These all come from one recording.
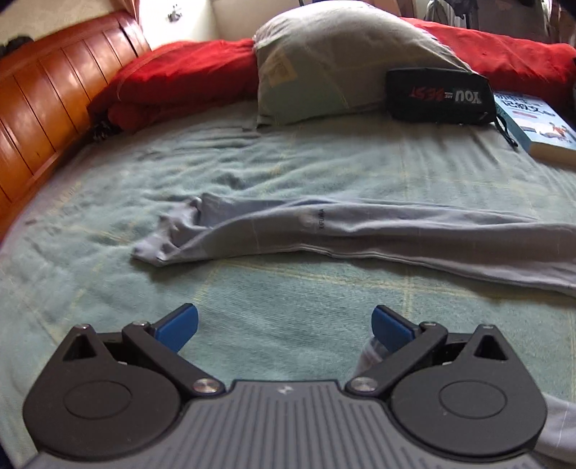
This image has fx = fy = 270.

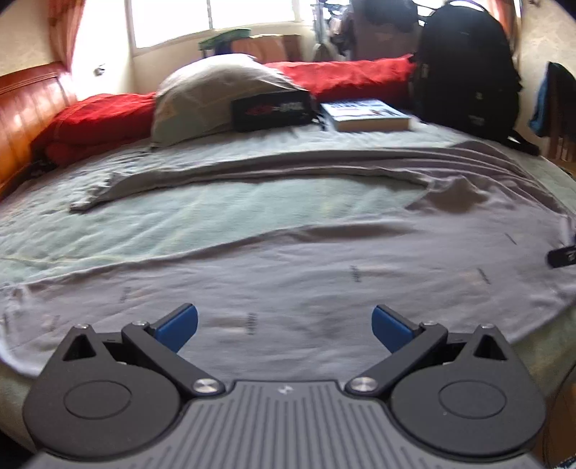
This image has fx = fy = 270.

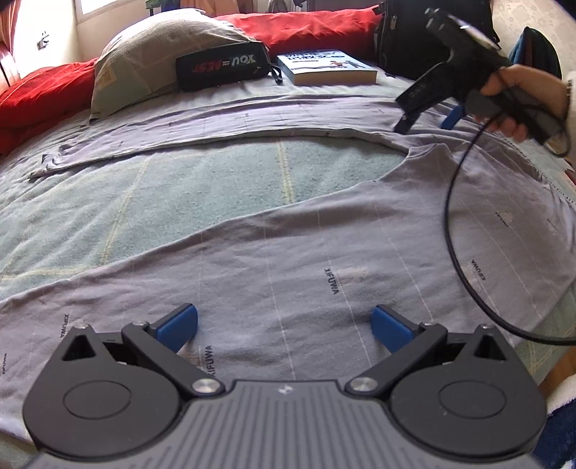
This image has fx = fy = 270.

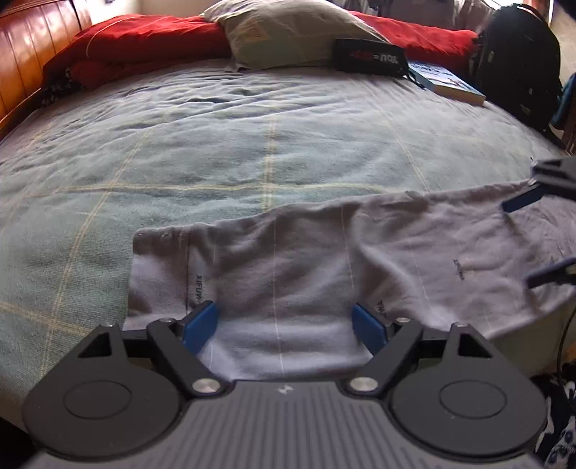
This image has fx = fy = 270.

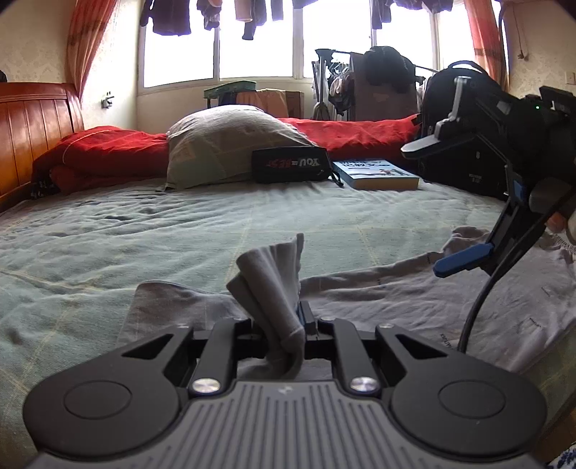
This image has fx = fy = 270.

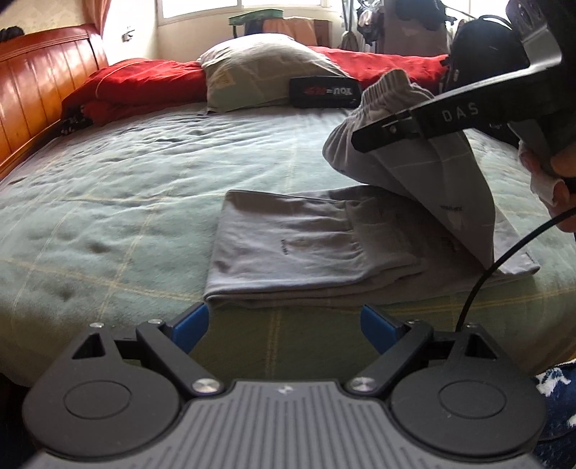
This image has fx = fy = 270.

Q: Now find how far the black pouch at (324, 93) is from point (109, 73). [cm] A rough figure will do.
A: 81 cm
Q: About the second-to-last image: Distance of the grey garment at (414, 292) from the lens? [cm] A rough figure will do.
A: 22 cm
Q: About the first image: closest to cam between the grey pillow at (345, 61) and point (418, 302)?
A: point (418, 302)
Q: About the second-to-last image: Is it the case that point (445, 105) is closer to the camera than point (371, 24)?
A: yep
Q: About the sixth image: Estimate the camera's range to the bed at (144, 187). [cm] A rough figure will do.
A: 34 cm
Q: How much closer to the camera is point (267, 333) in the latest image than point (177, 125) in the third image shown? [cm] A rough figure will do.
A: 15 cm
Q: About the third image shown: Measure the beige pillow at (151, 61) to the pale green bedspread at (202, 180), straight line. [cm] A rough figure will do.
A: 46 cm
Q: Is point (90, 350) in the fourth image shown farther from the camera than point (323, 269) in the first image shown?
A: nope
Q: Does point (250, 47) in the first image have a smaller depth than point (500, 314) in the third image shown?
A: nope
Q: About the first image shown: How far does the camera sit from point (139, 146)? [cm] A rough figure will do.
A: 53 cm
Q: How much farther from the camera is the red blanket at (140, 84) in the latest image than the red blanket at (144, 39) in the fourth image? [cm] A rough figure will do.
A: 20 cm
